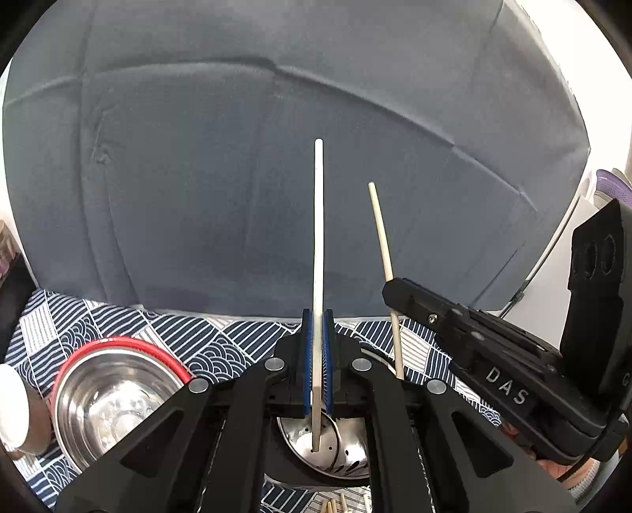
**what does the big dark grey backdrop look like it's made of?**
It looks like creased fabric.

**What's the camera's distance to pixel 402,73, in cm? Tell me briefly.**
About 17.0 cm.

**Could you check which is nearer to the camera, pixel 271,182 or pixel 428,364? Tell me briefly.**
Pixel 271,182 is in front.

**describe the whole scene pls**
A black gripper reaches over a table covered in a blue and white patterned cloth, with a thin pale stick between its jaws. A second black gripper marked DAS comes in from the right with another stick, and there are shiny metal containers on the table. A large dark grey sheet fills the background.

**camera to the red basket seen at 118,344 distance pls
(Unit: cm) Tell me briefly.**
Roughly 18.4 cm.

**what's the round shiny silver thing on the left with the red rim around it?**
a metal bowl

